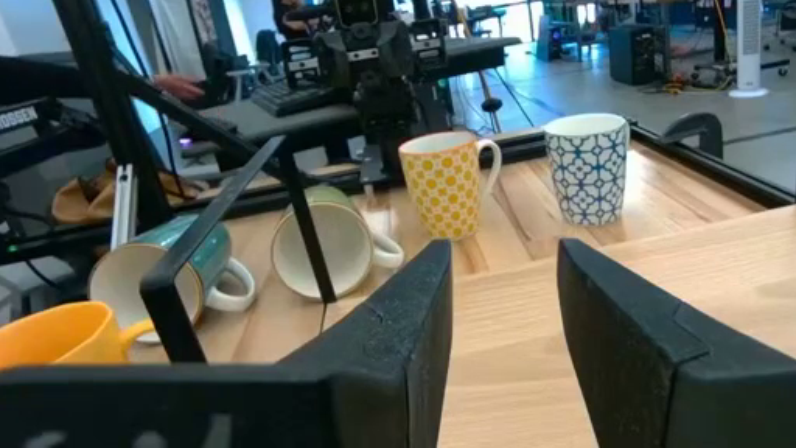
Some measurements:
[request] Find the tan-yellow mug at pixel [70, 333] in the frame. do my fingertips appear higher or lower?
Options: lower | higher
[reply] higher
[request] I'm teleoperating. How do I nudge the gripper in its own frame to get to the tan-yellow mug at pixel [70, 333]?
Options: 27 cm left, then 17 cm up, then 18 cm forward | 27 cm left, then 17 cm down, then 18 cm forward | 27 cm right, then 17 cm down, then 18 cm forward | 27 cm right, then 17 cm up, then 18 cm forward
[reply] 27 cm left, then 17 cm down, then 18 cm forward
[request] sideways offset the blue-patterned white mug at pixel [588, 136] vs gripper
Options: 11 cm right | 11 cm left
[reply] 11 cm right
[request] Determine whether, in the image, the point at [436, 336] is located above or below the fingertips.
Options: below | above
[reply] below
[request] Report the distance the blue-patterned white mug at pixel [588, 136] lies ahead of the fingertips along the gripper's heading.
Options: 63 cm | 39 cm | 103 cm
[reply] 39 cm
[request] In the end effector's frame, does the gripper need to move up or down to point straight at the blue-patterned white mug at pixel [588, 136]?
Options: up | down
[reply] down
